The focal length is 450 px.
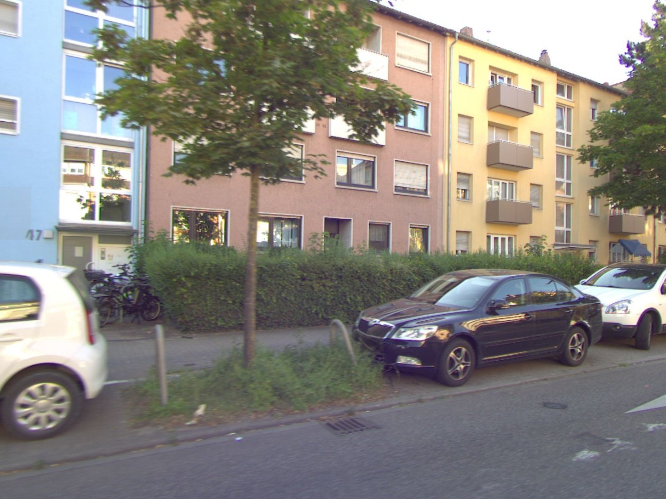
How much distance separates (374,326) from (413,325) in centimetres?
56

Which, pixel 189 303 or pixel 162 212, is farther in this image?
pixel 162 212

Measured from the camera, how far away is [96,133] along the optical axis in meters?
14.6

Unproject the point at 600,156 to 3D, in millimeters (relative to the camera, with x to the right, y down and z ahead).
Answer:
(6997, -2335, 11884)

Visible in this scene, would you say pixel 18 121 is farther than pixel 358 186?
No

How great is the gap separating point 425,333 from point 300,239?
12.6m

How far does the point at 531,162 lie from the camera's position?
2494 cm

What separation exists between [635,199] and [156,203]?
1417cm

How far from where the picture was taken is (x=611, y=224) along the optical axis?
27.9 m

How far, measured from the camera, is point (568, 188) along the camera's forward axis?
1072 inches

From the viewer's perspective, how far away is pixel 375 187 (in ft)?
65.2

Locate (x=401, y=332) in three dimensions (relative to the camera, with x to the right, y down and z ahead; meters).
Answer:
(0.90, 1.06, 6.01)

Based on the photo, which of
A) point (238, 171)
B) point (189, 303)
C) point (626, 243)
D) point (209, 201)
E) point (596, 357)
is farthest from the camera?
point (626, 243)

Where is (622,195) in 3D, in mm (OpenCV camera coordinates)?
(7810, -1408, 12273)

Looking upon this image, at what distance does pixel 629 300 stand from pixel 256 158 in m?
7.60

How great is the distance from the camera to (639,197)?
1146cm

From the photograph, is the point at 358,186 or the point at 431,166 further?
the point at 431,166

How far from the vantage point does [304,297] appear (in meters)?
9.90

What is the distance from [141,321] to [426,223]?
1478cm

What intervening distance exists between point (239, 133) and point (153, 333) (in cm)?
487

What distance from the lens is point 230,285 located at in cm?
898

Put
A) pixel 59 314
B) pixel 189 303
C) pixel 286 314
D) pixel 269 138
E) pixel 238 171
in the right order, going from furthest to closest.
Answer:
pixel 286 314
pixel 189 303
pixel 238 171
pixel 269 138
pixel 59 314

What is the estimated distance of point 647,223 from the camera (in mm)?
30886
